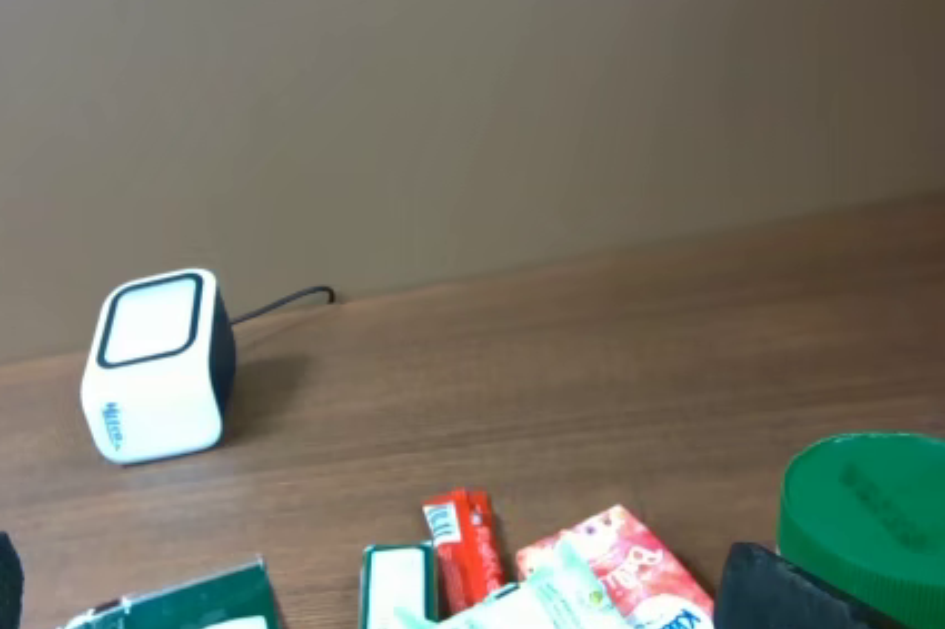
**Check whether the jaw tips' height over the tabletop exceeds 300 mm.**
no

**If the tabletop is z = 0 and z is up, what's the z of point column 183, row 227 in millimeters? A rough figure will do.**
95 mm

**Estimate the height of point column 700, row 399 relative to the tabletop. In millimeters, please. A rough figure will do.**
0 mm

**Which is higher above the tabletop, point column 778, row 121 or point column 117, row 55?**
point column 117, row 55

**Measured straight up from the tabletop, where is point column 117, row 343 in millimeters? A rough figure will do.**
71 mm

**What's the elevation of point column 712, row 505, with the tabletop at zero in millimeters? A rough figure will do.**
0 mm

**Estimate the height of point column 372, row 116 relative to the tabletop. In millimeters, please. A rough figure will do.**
152 mm

